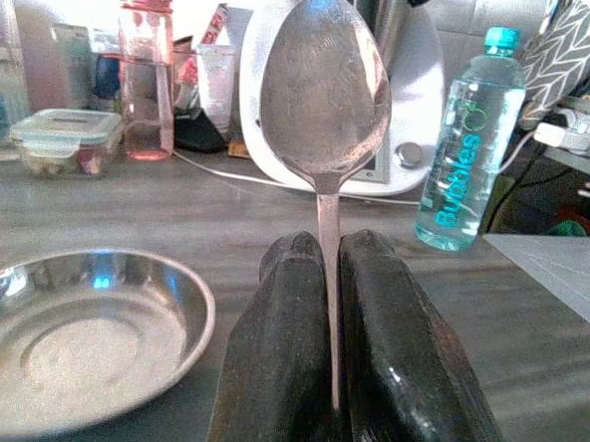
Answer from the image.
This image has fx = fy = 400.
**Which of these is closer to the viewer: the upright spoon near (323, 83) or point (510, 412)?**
It looks like the upright spoon near (323, 83) is nearer.

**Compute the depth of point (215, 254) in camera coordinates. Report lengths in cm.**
Depth: 37.8 centimeters.

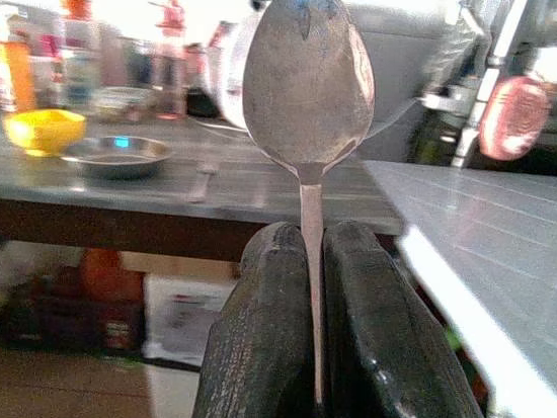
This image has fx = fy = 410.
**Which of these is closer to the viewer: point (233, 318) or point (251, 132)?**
It looks like point (233, 318) is nearer.

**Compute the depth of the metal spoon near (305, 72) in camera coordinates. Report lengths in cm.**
Depth: 12.3 centimeters.

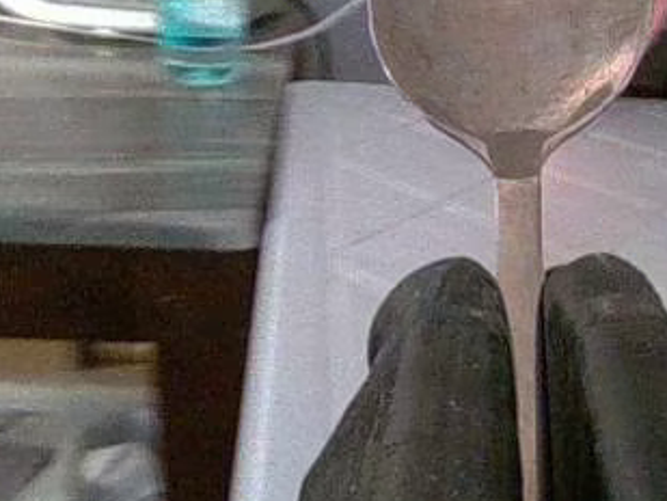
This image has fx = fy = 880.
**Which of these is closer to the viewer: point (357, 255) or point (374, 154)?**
It looks like point (357, 255) is nearer.

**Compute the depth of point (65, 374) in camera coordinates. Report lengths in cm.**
Depth: 108.3 centimeters.

